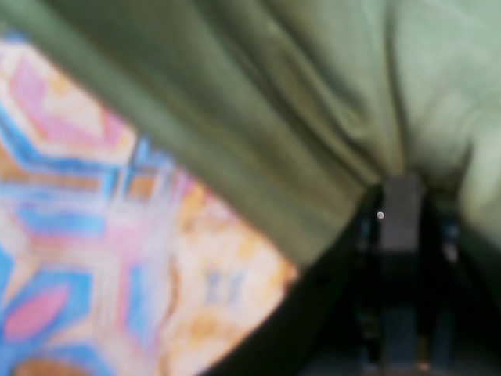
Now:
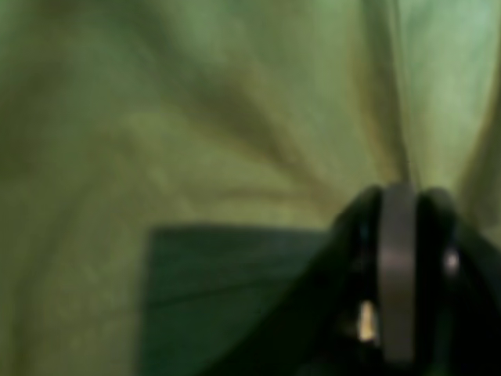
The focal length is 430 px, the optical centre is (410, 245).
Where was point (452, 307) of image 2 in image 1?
on the gripper
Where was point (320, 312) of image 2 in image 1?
on the gripper
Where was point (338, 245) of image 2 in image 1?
on the gripper
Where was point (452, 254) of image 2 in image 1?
on the gripper
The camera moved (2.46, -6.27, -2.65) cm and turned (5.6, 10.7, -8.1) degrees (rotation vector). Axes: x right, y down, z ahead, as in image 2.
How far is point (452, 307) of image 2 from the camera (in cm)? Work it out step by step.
Same point in image 1: it moves with the camera, so can't triangulate
Estimated depth ≈ 9.6 cm
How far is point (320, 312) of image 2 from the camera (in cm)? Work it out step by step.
Same point in image 1: it moves with the camera, so can't triangulate
Estimated depth ≈ 7.5 cm
